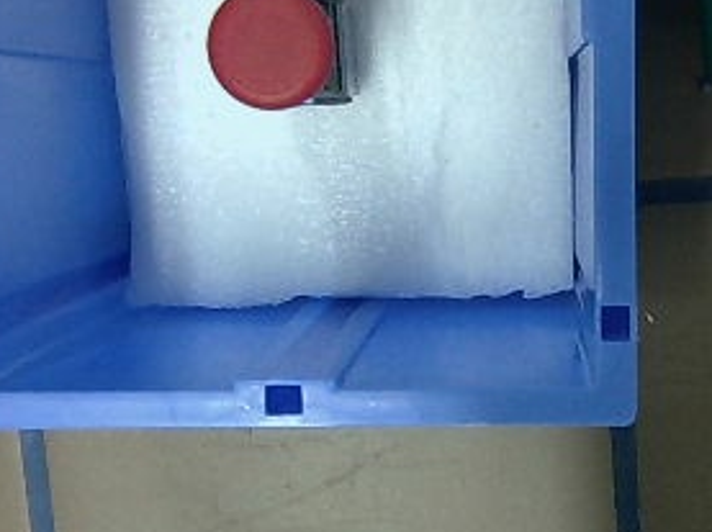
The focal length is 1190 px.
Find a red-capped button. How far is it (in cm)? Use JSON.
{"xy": [268, 29], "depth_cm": 35.8}
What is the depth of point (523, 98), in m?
0.436
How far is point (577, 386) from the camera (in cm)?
34.2
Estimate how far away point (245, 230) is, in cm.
44.1
